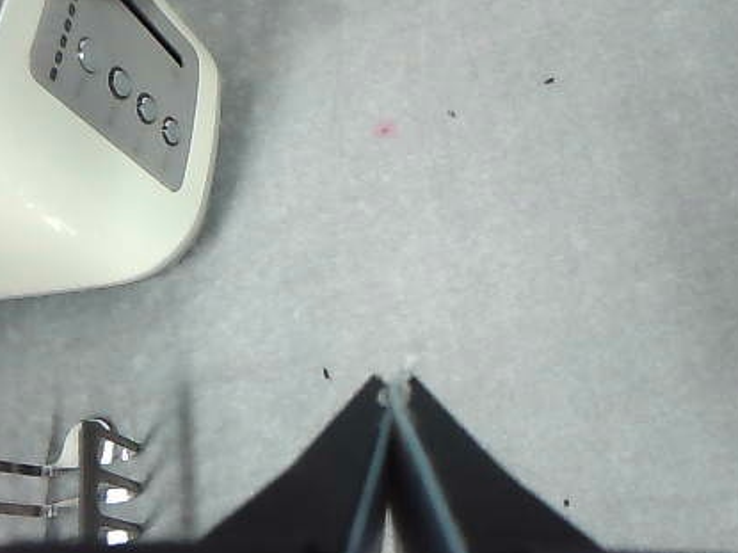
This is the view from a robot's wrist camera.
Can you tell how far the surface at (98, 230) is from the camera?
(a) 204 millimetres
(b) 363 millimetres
b
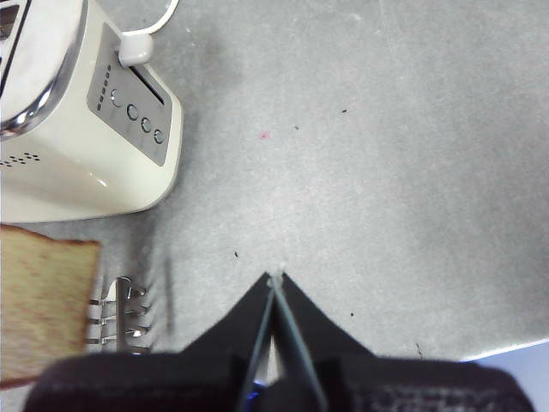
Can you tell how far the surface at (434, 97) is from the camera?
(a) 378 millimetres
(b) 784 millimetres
a
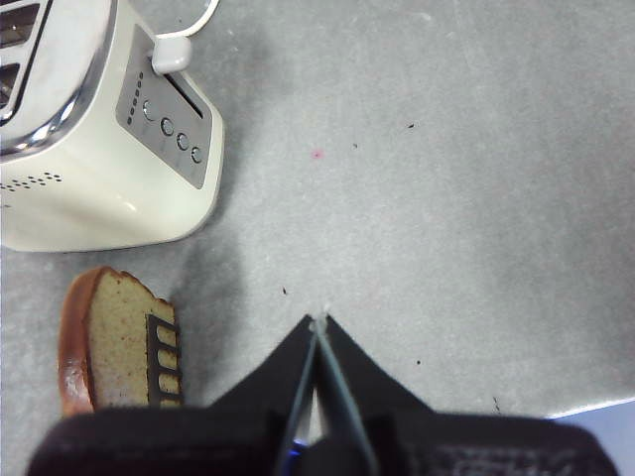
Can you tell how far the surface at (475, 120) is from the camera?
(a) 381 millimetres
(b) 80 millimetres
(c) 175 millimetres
a
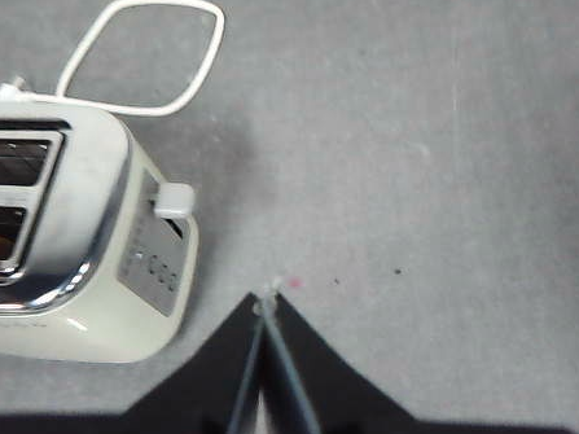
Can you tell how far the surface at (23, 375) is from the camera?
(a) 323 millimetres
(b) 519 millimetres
b
